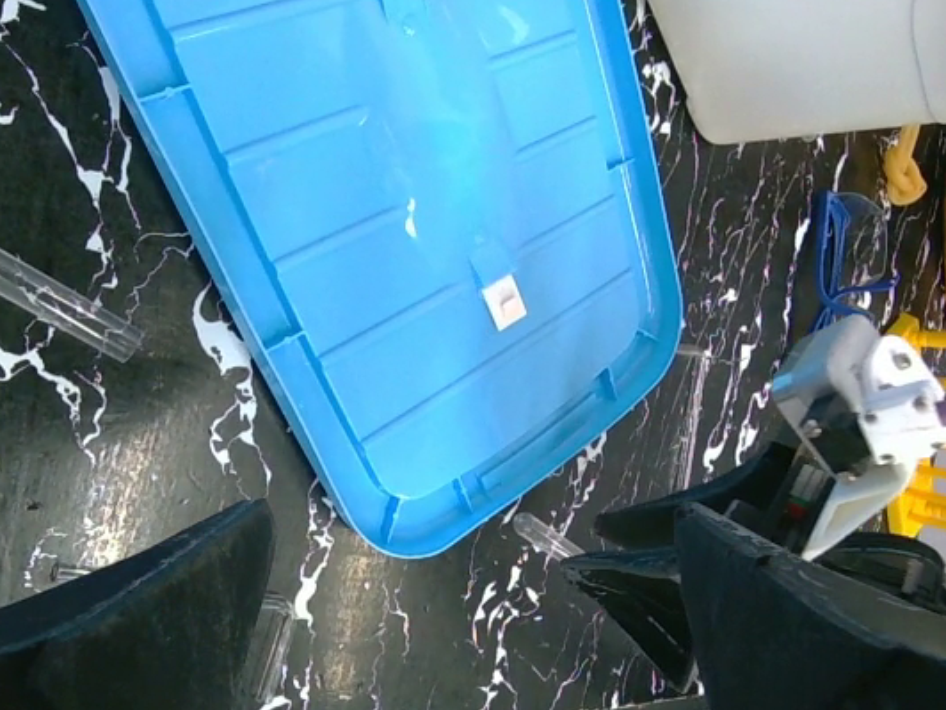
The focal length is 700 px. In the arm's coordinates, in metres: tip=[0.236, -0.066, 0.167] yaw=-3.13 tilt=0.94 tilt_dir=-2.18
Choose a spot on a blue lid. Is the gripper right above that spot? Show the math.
Blue lid: at (406, 169)
Where the gripper would land: (222, 419)
Gap right in the image ≈ 0.077 m
Gap up in the image ≈ 0.102 m
Image right, in the arm's axes = (cos(yaw), sin(yaw)) = (cos(-3.13), sin(-3.13)) = (-1.000, -0.012)
Image up, in the arm's axes = (-sin(yaw), cos(yaw)) = (0.012, -1.000)
Move = gap right × image right + gap up × image up = 0.077 × (-1.000, -0.012) + 0.102 × (0.012, -1.000) = (-0.076, -0.103) m
New position = tip + move = (0.236, -0.066) + (-0.076, -0.103) = (0.160, -0.169) m
Length of the move = √((-0.076)² + (-0.103)²) = 0.128 m
Lined up (within 0.02 m)? 0.128 ≥ 0.02, so no
